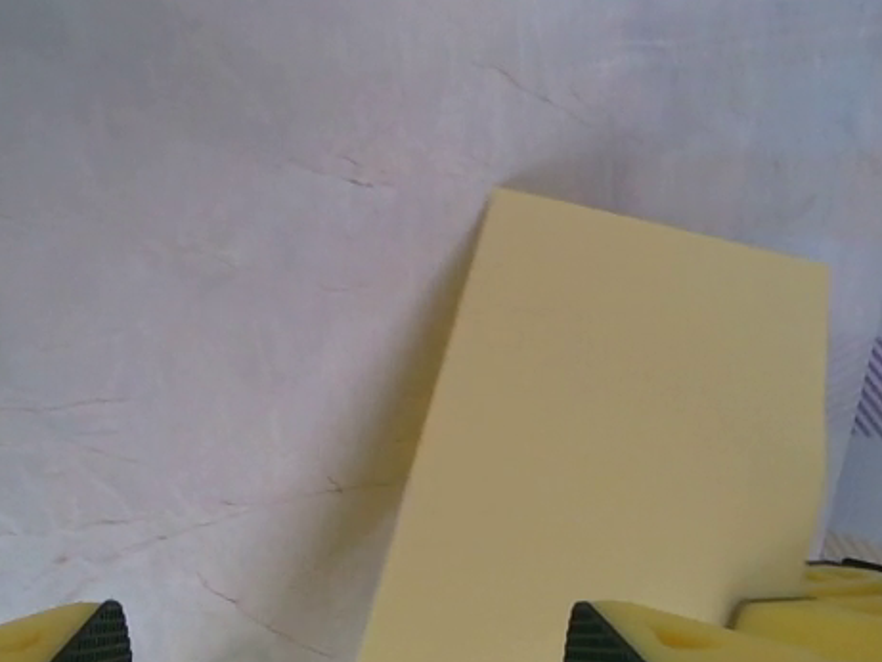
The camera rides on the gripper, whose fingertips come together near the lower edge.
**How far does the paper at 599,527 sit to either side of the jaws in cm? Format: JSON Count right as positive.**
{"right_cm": 6.2}

